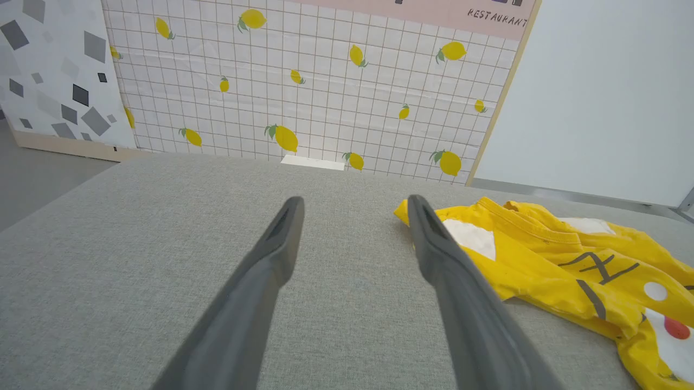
Between point <518, 171> and point <474, 135>, how far is it?
[A] 424 mm [B] 231 mm
A
Between point <244, 144> and point <350, 228>, how far is it?
[A] 771 mm [B] 471 mm [C] 1260 mm [D] 2059 mm
A
Between point <615, 284> and point <109, 371>, how far is it?
[A] 206 mm [B] 437 mm [C] 928 mm [D] 1970 mm
B
camera distance: point <350, 228> less than point <109, 371>?
[A] Yes [B] No
B
Which of point <474, 135> or point <615, 284> is the shorter distance from the camera?
[A] point <474, 135> [B] point <615, 284>
B
point <244, 144> further than 600 mm from cam
[A] No [B] Yes
B
